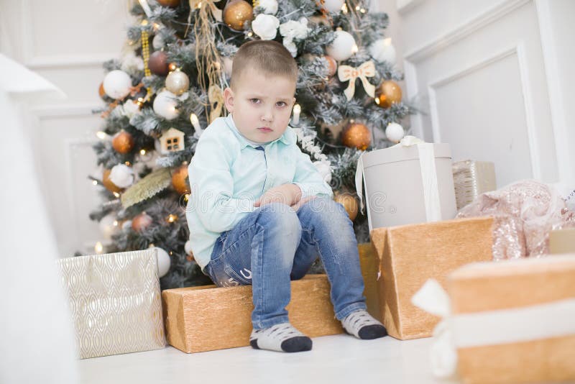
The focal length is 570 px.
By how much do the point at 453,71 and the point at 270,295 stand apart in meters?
1.07

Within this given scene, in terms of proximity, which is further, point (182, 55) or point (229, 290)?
point (182, 55)

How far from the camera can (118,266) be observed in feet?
4.38

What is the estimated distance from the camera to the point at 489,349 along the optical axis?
62 centimetres

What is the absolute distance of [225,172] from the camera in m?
1.27

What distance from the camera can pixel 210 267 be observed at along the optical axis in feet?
4.41

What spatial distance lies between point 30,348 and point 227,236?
691mm

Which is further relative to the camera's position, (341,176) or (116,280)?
(341,176)

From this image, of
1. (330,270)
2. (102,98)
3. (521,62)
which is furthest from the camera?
(102,98)

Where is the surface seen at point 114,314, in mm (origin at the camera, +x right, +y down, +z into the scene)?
(-401, 284, 1326)

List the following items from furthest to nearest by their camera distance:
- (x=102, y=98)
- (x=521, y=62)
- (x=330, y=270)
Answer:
(x=102, y=98) → (x=521, y=62) → (x=330, y=270)

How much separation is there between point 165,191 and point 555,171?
3.75 ft

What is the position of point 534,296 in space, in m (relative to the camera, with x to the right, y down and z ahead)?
(0.27, 0.11, 0.62)

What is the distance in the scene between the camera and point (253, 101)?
4.34ft

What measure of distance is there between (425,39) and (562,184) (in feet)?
2.55

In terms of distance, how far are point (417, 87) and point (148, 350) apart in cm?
130

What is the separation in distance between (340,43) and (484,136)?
0.52m

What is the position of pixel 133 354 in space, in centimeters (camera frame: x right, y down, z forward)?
(-35, 37, 131)

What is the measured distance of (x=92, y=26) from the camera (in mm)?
2256

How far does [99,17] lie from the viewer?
226cm

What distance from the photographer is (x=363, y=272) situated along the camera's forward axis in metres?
1.36

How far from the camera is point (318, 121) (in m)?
1.75
